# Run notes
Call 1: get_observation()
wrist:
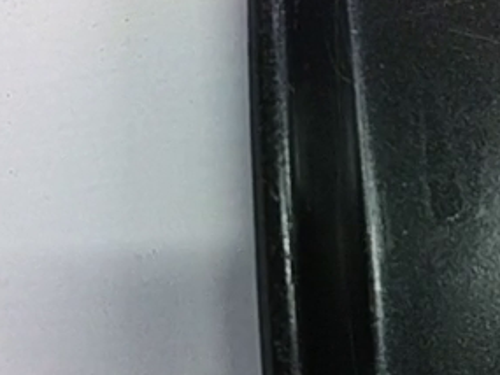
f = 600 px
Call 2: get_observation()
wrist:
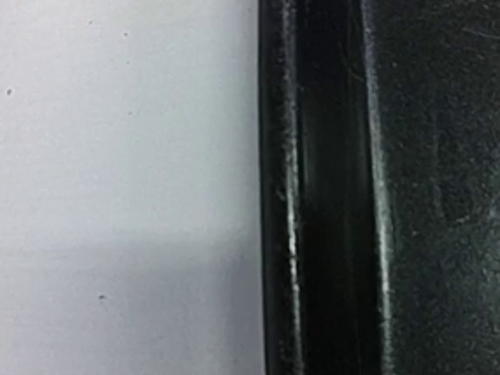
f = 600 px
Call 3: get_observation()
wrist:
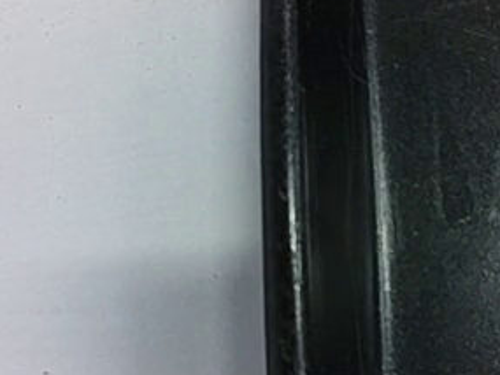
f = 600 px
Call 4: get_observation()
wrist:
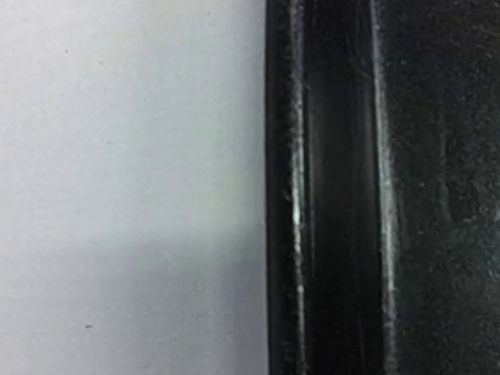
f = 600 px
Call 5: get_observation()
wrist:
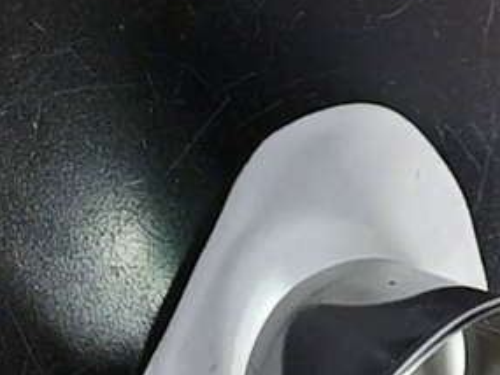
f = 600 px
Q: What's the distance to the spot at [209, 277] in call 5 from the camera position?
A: About 0.119 metres from the camera.
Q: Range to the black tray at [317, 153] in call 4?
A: Around 0.093 metres.
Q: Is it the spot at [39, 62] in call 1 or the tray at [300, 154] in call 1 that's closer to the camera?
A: The tray at [300, 154] in call 1 is closer to the camera.
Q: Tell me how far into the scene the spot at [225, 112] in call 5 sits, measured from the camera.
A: Somewhere near 0.124 metres.
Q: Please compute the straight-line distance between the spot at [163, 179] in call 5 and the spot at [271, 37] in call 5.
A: It comes to 0.038 metres.
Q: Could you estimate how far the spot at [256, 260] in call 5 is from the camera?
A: 0.123 metres from the camera.
